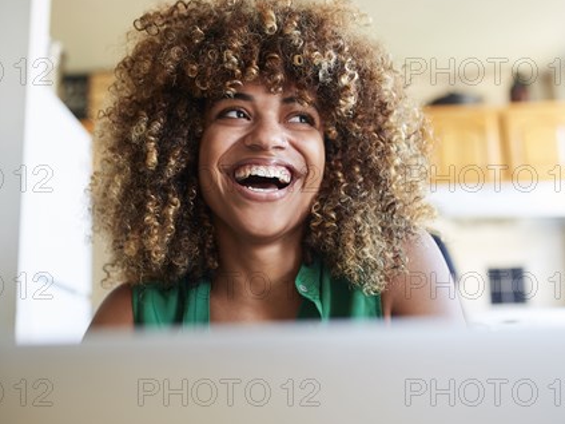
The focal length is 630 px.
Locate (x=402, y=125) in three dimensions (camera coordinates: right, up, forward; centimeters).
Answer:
(22, 16, 117)

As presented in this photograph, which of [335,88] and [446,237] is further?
[446,237]

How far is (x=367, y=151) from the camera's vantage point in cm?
113

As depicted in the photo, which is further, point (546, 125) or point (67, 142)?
point (546, 125)

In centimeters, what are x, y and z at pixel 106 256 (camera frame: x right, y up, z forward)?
(-35, -9, 124)

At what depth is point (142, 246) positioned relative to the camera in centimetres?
110

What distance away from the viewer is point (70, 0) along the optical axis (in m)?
1.31

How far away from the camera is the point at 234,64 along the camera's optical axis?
3.37 feet

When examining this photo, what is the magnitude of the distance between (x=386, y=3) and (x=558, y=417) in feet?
3.47

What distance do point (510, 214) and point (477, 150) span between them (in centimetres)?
33

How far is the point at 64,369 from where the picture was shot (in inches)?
17.6

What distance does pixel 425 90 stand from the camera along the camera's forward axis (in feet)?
8.36

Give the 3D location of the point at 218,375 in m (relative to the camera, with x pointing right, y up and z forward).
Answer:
(-0.05, -0.11, 0.44)

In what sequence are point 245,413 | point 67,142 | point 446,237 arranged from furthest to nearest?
point 446,237 > point 67,142 > point 245,413

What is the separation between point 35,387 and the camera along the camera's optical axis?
45 cm

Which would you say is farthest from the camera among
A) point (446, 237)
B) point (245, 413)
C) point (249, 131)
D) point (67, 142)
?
point (446, 237)

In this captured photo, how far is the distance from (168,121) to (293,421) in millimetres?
763

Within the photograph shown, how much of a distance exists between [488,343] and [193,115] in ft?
2.53

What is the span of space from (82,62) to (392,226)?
0.81 meters

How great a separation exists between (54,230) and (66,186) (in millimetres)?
96

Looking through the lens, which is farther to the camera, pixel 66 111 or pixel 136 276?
pixel 66 111

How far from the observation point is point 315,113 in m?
1.07

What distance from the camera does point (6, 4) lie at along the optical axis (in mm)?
1181
